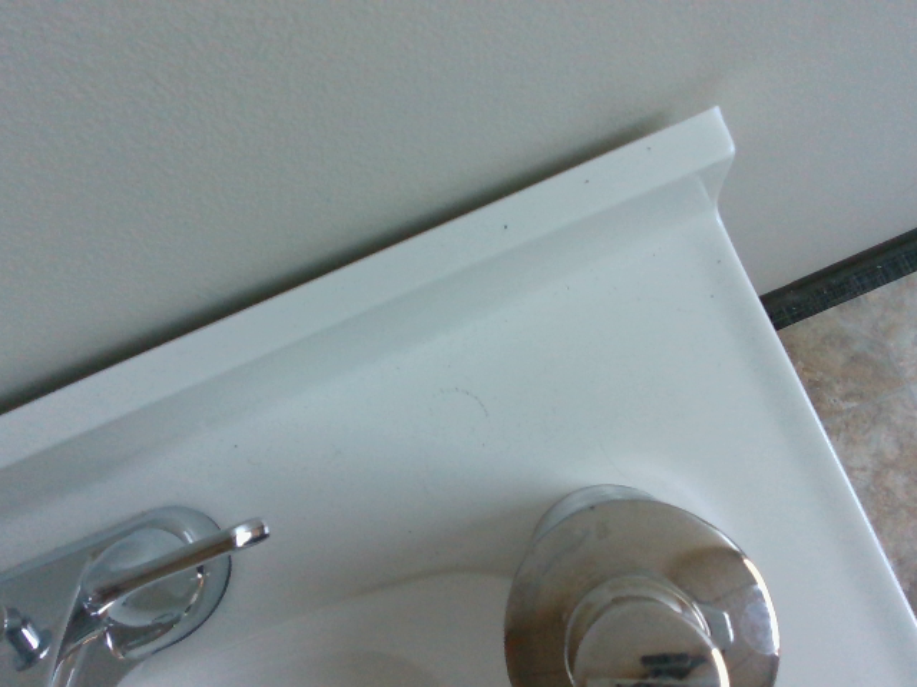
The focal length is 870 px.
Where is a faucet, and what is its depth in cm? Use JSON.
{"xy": [119, 594], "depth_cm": 30.9}
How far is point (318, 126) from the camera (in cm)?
25.3
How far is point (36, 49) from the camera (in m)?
0.191
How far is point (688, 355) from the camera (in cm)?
36.2
